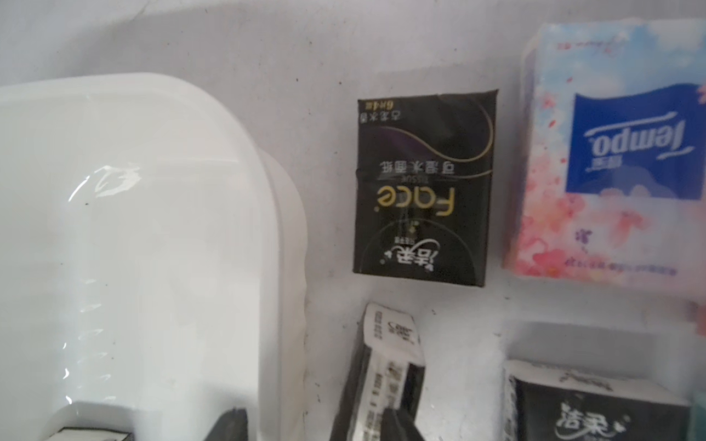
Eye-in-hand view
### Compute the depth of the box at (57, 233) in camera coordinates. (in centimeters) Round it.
roughly 19 cm

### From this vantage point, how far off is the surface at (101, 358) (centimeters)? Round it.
roughly 18 cm

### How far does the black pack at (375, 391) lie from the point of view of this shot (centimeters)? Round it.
roughly 12 cm

